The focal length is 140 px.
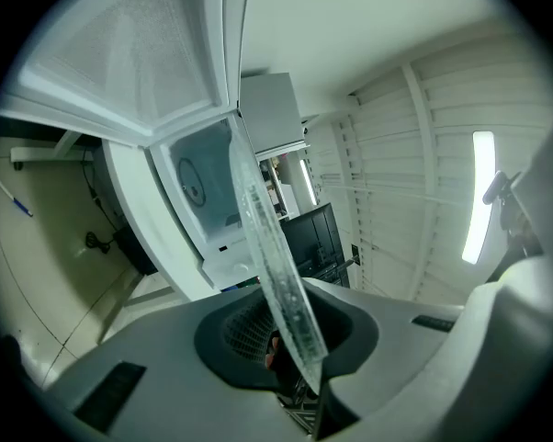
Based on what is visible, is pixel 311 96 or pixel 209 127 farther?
pixel 311 96

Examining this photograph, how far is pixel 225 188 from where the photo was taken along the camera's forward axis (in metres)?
0.532

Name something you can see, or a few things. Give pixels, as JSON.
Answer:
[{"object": "plate", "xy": [275, 265]}]

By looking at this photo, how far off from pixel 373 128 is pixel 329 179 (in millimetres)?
1491

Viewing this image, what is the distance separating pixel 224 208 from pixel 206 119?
0.353 meters

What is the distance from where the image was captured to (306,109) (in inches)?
49.42

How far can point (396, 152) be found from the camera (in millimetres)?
1293

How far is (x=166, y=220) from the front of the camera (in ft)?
0.961

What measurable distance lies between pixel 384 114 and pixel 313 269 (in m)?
2.052

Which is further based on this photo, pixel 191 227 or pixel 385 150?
pixel 385 150

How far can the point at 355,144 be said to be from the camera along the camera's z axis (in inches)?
74.07

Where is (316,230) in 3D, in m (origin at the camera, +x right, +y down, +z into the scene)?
(0.373, 0.088, 1.265)

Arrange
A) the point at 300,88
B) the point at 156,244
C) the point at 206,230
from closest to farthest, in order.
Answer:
the point at 156,244 → the point at 206,230 → the point at 300,88

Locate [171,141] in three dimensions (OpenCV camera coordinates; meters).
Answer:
(-0.261, -0.191, 0.266)

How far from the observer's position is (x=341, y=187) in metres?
2.550

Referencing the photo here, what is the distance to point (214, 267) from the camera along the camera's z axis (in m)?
0.362

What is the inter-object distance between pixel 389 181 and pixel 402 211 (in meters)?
0.487

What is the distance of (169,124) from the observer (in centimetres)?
21.0
